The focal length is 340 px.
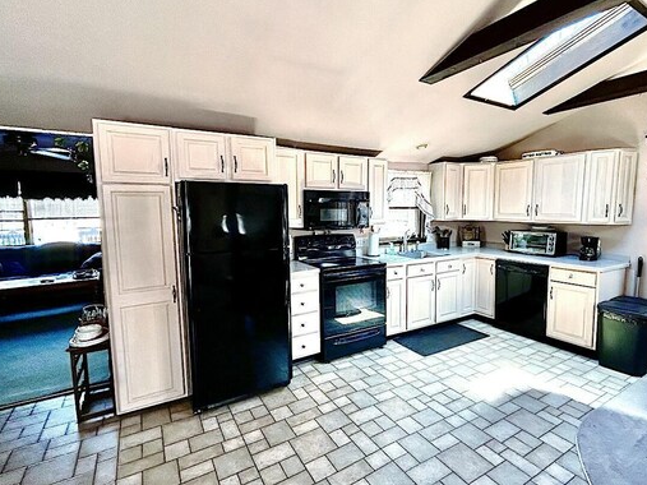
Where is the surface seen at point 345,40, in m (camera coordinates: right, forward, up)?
(0.15, 2.22, 1.33)

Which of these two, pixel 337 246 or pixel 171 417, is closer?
pixel 171 417

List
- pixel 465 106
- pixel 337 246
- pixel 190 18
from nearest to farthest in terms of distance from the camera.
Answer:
pixel 190 18 → pixel 465 106 → pixel 337 246

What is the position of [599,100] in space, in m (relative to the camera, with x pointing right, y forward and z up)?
(2.90, 3.35, 1.50)

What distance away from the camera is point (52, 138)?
389 cm

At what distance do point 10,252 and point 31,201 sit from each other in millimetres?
974

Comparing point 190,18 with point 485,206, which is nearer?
point 190,18

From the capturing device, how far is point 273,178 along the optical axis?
120 inches

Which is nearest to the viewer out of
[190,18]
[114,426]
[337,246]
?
[190,18]

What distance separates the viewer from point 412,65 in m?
2.58

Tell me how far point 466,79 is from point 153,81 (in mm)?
2497

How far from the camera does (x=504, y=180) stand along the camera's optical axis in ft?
14.2

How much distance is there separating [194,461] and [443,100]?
3.52 meters

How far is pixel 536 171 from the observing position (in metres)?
3.98

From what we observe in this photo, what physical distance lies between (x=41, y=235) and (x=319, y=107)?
629 centimetres

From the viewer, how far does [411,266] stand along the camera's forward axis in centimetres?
392

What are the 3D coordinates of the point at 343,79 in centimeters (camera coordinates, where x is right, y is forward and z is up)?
(17, 266, 128)

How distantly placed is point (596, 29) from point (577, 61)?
0.86ft

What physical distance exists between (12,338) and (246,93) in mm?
4298

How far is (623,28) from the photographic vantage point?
8.47 ft

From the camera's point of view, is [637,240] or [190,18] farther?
[637,240]

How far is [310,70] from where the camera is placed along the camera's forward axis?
2502 mm

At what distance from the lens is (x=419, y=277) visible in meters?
3.99
